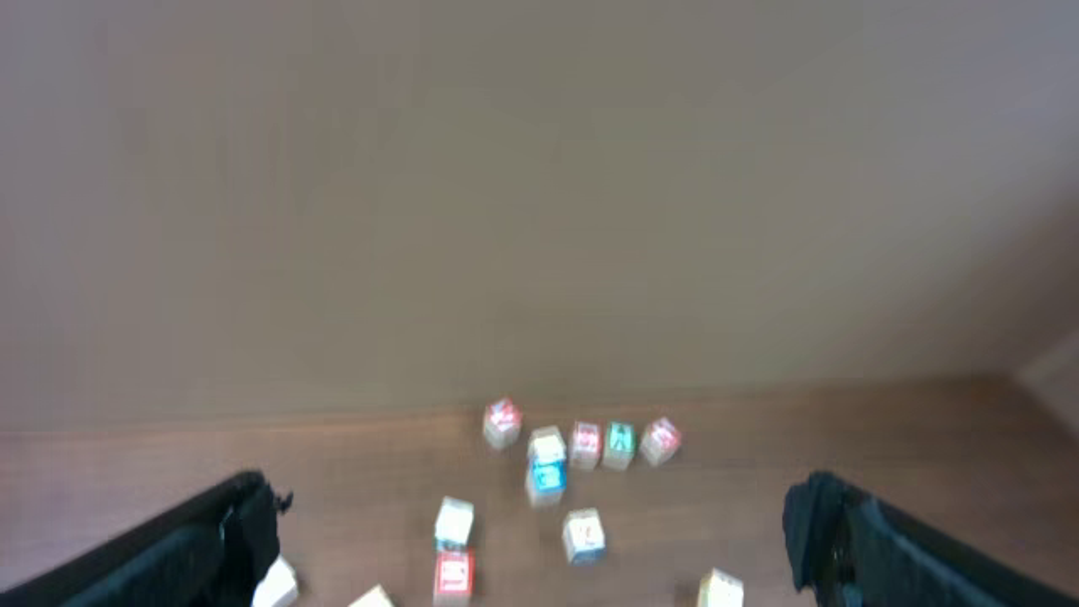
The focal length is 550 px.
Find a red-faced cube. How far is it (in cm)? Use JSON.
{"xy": [585, 439], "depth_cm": 58.1}
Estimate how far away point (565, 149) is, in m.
0.41
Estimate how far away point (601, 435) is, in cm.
62.4
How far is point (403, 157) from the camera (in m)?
0.38
